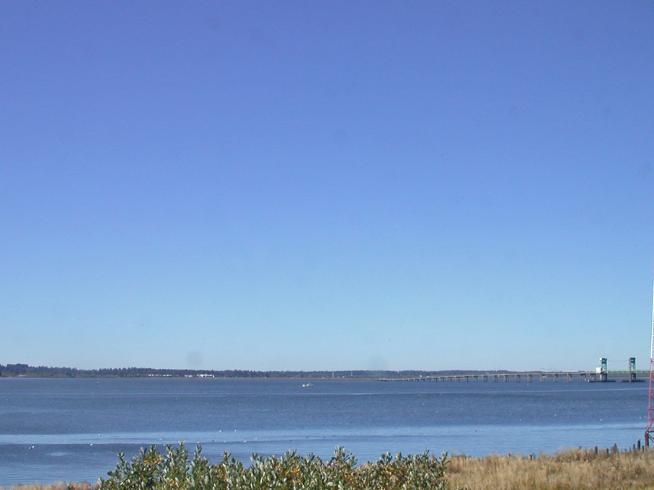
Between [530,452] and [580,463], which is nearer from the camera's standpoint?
[580,463]

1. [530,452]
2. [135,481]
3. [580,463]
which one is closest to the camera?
[135,481]

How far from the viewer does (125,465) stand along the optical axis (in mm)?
7778

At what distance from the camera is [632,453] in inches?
1334

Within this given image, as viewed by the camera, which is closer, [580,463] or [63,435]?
[580,463]

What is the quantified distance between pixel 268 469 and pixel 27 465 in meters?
38.2

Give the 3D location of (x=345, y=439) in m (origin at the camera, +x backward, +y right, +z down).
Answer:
(-53.83, 1.34, 14.41)

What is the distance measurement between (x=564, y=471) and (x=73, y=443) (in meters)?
38.9

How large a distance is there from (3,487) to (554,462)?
74.2 feet

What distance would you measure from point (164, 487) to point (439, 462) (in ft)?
11.2

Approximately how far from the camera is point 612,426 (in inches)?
2724

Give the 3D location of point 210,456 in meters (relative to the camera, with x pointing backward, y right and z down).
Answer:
(-41.24, -6.51, 11.92)

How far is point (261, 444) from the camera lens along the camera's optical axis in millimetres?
50059

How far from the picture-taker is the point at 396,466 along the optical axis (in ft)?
26.6

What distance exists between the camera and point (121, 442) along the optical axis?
55.0 metres

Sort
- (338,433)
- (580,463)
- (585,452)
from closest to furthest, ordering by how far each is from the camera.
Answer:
(580,463), (585,452), (338,433)

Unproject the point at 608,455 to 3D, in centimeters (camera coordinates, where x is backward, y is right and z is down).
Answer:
(-3335, 1300, 976)

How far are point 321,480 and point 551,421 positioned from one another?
73.5 metres

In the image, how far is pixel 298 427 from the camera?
2692 inches

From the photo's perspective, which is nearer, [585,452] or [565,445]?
[585,452]

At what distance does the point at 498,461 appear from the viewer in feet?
101

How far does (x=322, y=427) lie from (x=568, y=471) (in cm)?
4327

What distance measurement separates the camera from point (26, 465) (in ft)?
132
